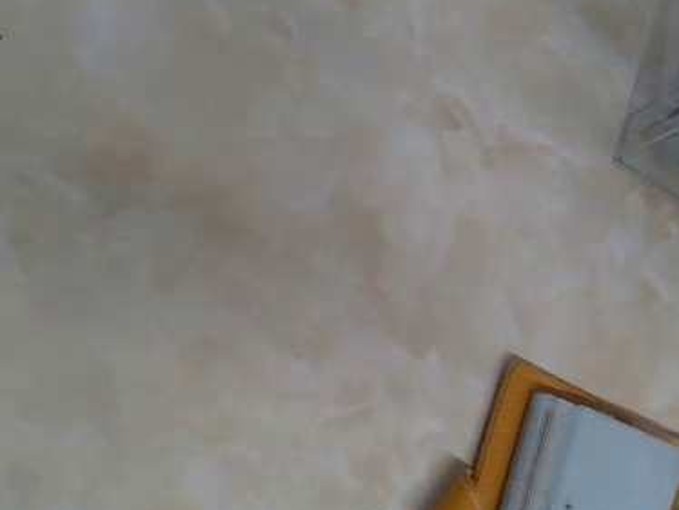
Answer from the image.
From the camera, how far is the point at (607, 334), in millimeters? Roughly 276 millimeters.
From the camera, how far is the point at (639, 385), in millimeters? Roughly 280 millimeters.
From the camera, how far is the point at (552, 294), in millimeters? Roughly 269 millimeters.
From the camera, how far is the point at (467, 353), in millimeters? Roughly 253 millimeters.
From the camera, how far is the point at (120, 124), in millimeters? Roughly 215 millimeters.
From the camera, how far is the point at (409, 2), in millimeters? Roughly 259 millimeters.
